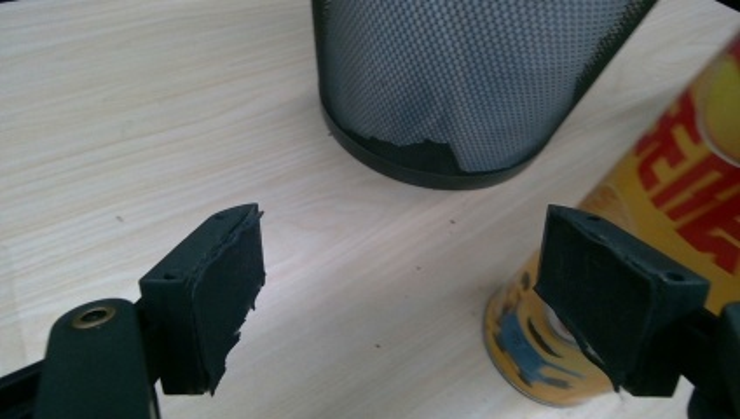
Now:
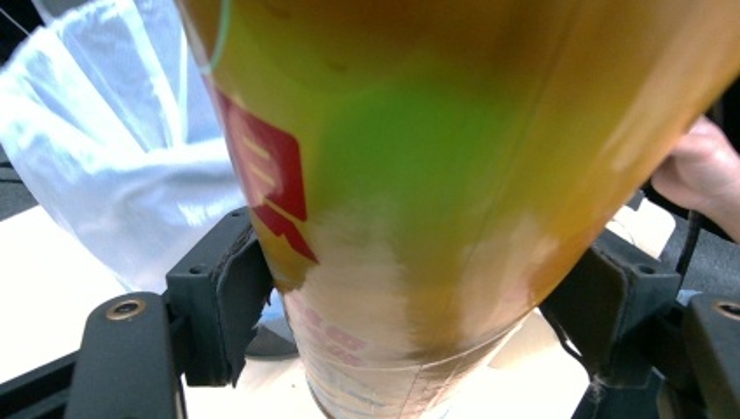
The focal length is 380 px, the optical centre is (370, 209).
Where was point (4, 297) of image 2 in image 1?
[96, 54]
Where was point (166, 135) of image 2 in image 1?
out of view
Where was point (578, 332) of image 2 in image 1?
on the gripper
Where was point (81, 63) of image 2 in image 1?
out of view
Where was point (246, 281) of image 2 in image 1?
on the gripper
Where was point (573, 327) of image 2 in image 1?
on the gripper
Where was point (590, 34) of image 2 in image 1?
out of view
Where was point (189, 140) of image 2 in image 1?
out of view
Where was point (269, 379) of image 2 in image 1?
[418, 206]
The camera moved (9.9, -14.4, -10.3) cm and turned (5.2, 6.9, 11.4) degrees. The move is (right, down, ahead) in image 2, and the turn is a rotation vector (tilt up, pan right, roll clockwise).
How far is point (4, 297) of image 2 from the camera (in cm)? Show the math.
Same point in image 1: (96, 54)
Lens distortion: small
With the camera's turn undone = (96, 54) rotated by (-5.2, -6.9, -11.4) degrees = (4, 144)
Parallax in y = 144 - 297 = -153 px
Pixels from centre = 144 - 209 = -65 px
Depth = (focal length · move down - pixels from centre · move ahead) / parallax = (380 · (-14.4) - (-65) · (-10.3)) / (-153) = (-5472 - 669.5) / (-153) = -6141.5 / (-153) = 40.1 cm
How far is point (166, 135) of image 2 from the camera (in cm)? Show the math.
Same point in image 1: out of view, so can't triangulate
Depth ≈ 31.9 cm
